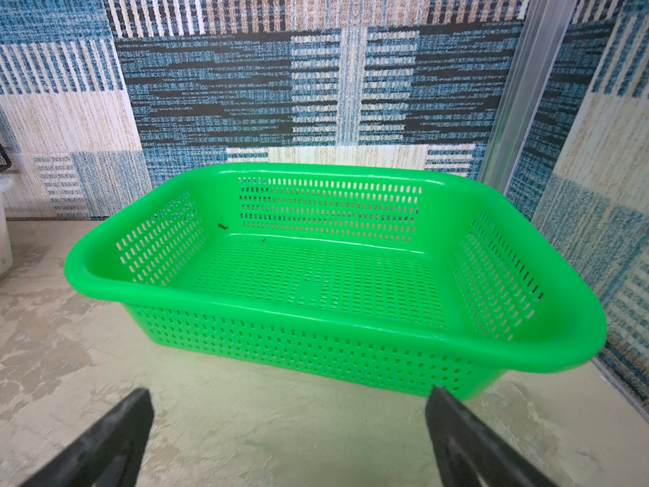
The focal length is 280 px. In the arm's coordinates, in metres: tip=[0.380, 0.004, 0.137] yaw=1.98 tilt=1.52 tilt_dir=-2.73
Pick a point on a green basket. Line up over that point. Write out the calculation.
Green basket: pixel (326, 347)
Where the gripper would land: below the image
Offset right in the image: about 0.025 m
Offset up in the image: about 0.077 m
Image right, in the arm's axes = (cos(yaw), sin(yaw)) = (cos(1.98), sin(1.98)) = (-0.398, 0.917)
Image up, in the arm's axes = (-sin(yaw), cos(yaw)) = (-0.917, -0.398)
Move = offset right * image right + offset up * image up = 0.025 * (-0.398, 0.917) + 0.077 * (-0.917, -0.398) = (-0.081, -0.008) m
Target = tip + move = (0.380, 0.004) + (-0.081, -0.008) = (0.299, -0.004) m
Distance to move = sqrt((-0.081)^2 + (-0.008)^2) = 0.081 m
Lined up already (within 0.02 m)? 0.081 >= 0.02, so no
